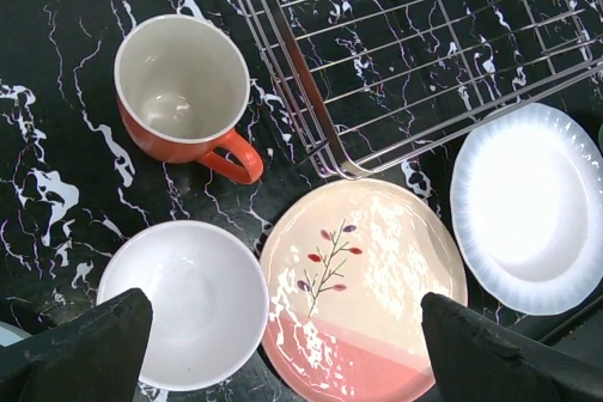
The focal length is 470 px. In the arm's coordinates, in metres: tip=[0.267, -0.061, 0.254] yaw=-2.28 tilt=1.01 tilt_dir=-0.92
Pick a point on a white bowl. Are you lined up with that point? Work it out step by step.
White bowl: pixel (200, 276)
Where the gripper would land if lowered vertically: (196, 294)
Gap right in the image ≈ 0.002 m
Gap up in the image ≈ 0.014 m
Image right, in the arm's axes = (cos(yaw), sin(yaw)) = (cos(-2.28), sin(-2.28)) = (-0.651, -0.759)
Image up, in the arm's axes = (-sin(yaw), cos(yaw)) = (0.759, -0.651)
Move = gap right × image right + gap up × image up = 0.002 × (-0.651, -0.759) + 0.014 × (0.759, -0.651) = (0.009, -0.011) m
Target = tip + move = (0.267, -0.061) + (0.009, -0.011) = (0.276, -0.072) m
Distance to move = √(0.009² + (-0.011)²) = 0.014 m
Lined up (within 0.02 m)? 0.014 < 0.02, so yes
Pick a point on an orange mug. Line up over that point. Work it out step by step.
Orange mug: pixel (181, 75)
Where the gripper would land if lowered vertically: (196, 294)
Gap right in the image ≈ -0.020 m
Gap up in the image ≈ 0.162 m
Image right, in the arm's axes = (cos(yaw), sin(yaw)) = (cos(-2.28), sin(-2.28)) = (-0.651, -0.759)
Image up, in the arm's axes = (-sin(yaw), cos(yaw)) = (0.759, -0.651)
Move = gap right × image right + gap up × image up = -0.020 × (-0.651, -0.759) + 0.162 × (0.759, -0.651) = (0.136, -0.090) m
Target = tip + move = (0.267, -0.061) + (0.136, -0.090) = (0.403, -0.151) m
Distance to move = √(0.136² + (-0.090)²) = 0.163 m
Lined up before the move (within 0.02 m)? 0.163 ≥ 0.02, so no
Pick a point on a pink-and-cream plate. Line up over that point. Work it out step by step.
Pink-and-cream plate: pixel (352, 259)
Where the gripper would land if lowered vertically: (196, 294)
Gap right in the image ≈ 0.139 m
Gap up in the image ≈ 0.032 m
Image right, in the arm's axes = (cos(yaw), sin(yaw)) = (cos(-2.28), sin(-2.28)) = (-0.651, -0.759)
Image up, in the arm's axes = (-sin(yaw), cos(yaw)) = (0.759, -0.651)
Move = gap right × image right + gap up × image up = 0.139 × (-0.651, -0.759) + 0.032 × (0.759, -0.651) = (-0.066, -0.126) m
Target = tip + move = (0.267, -0.061) + (-0.066, -0.126) = (0.201, -0.187) m
Distance to move = √((-0.066)² + (-0.126)²) = 0.142 m
Lined up before the move (within 0.02 m)? 0.142 ≥ 0.02, so no
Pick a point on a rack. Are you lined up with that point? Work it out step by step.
Rack: pixel (391, 48)
Where the gripper would land if lowered vertically: (196, 294)
Gap right in the image ≈ 0.184 m
Gap up in the image ≈ 0.243 m
Image right, in the arm's axes = (cos(yaw), sin(yaw)) = (cos(-2.28), sin(-2.28)) = (-0.651, -0.759)
Image up, in the arm's axes = (-sin(yaw), cos(yaw)) = (0.759, -0.651)
Move = gap right × image right + gap up × image up = 0.184 × (-0.651, -0.759) + 0.243 × (0.759, -0.651) = (0.065, -0.298) m
Target = tip + move = (0.267, -0.061) + (0.065, -0.298) = (0.332, -0.359) m
Distance to move = √(0.065² + (-0.298)²) = 0.305 m
Lined up (within 0.02 m)? 0.305 ≥ 0.02, so no
